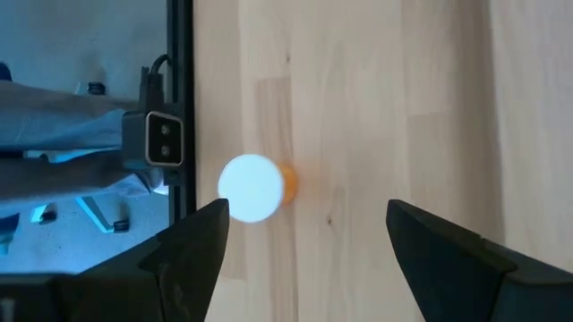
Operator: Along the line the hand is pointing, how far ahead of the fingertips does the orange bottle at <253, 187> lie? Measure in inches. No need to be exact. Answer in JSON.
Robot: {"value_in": 3}
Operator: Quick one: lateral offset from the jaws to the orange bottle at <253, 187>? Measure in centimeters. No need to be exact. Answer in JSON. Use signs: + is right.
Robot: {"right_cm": -3}
